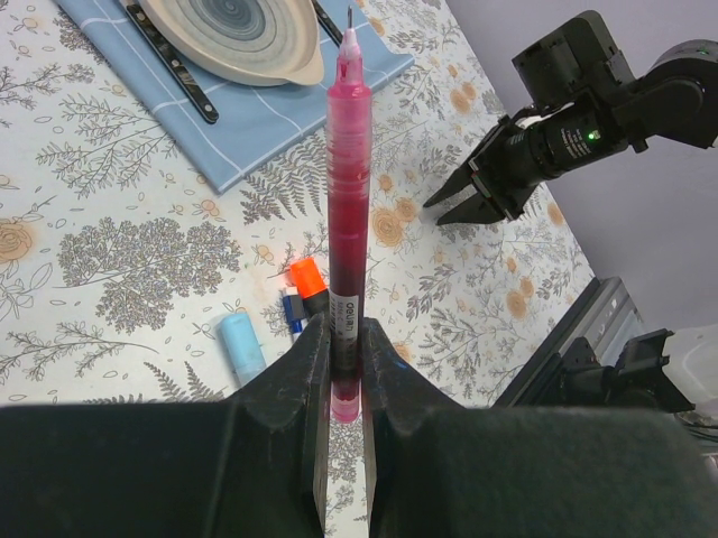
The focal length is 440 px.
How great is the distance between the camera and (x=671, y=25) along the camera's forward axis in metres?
0.574

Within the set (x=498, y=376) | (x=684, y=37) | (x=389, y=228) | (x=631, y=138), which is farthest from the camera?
(x=684, y=37)

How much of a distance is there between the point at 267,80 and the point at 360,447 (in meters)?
0.352

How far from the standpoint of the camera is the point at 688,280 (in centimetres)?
68.4

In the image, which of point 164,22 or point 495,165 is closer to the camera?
point 164,22

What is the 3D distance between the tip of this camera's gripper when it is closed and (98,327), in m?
0.229

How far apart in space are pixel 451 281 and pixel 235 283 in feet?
0.861

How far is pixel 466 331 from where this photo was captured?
1.662 ft

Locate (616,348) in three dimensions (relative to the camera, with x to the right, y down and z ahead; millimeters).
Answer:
(423, 119, 692)

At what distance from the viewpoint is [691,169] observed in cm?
62.2

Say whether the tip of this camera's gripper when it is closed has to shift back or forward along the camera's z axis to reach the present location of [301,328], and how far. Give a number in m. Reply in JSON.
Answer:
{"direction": "forward", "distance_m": 0.231}

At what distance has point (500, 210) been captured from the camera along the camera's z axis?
46.1 centimetres

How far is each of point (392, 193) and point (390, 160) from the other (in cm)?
4.4

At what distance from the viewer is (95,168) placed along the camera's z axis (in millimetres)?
329

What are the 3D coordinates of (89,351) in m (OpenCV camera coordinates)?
(-0.175, 0.053, 0.293)

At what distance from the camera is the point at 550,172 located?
1.384 feet

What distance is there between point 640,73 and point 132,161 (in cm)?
67.0

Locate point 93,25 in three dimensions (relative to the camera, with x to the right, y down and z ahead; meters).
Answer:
(-0.207, -0.200, 0.350)

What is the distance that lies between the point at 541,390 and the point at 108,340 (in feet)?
1.605

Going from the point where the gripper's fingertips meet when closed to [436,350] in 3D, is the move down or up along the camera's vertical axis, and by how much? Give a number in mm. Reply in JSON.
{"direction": "down", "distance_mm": 65}

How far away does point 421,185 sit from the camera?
1.756ft

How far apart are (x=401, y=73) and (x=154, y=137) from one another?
330mm

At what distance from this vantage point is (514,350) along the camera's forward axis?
21.46 inches

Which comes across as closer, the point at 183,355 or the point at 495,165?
the point at 183,355

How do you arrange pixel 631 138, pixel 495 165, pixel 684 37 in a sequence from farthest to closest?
1. pixel 684 37
2. pixel 495 165
3. pixel 631 138

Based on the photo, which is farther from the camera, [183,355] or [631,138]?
[631,138]

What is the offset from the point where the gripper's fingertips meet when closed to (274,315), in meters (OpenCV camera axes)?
(-0.064, 0.018, 0.227)
